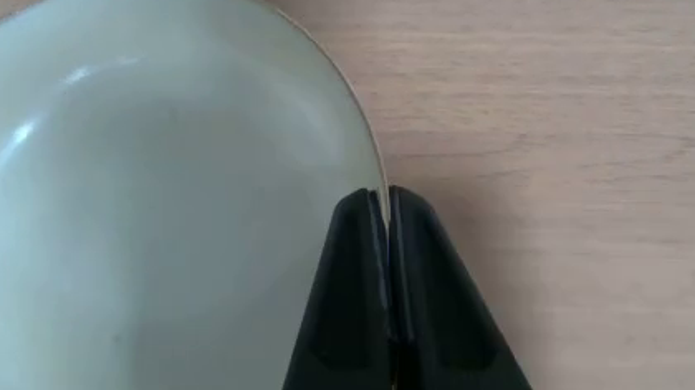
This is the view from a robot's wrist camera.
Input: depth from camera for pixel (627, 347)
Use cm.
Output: 14.2
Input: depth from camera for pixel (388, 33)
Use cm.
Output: 16.9
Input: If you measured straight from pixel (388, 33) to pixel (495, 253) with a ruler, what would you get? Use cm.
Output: 7.4
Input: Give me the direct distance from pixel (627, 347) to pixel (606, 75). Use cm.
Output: 7.7
